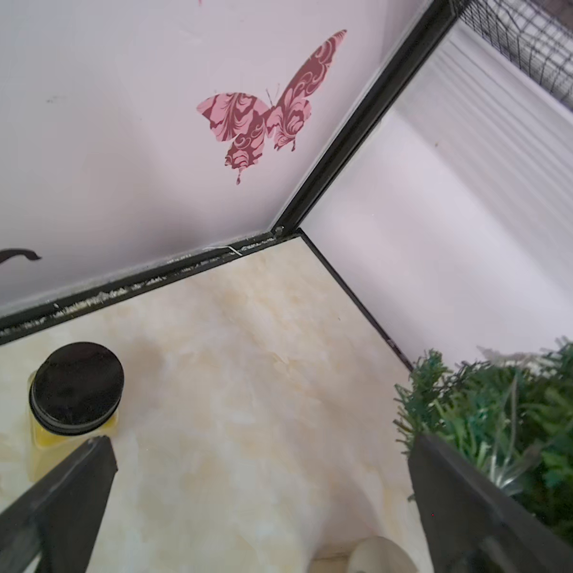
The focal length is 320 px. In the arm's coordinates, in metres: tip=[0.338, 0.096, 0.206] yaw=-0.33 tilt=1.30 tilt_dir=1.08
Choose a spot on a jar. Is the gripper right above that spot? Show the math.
Jar: at (76, 387)
Spot straight below the gripper: (114, 546)
Gap right in the image ≈ -0.055 m
Gap up in the image ≈ 0.046 m
Image right, in the arm's axes = (cos(yaw), sin(yaw)) = (cos(-0.33), sin(-0.33)) = (0.946, -0.324)
Image up, in the arm's axes = (-sin(yaw), cos(yaw)) = (0.324, 0.946)
Move = gap right · image right + gap up · image up = -0.055 · (0.946, -0.324) + 0.046 · (0.324, 0.946) = (-0.037, 0.061) m
New position = tip + move = (0.338, 0.096) + (-0.037, 0.061) = (0.301, 0.157) m
Distance to move = √((-0.037)² + 0.061²) = 0.071 m
Lined up (within 0.02 m)? 0.071 ≥ 0.02, so no
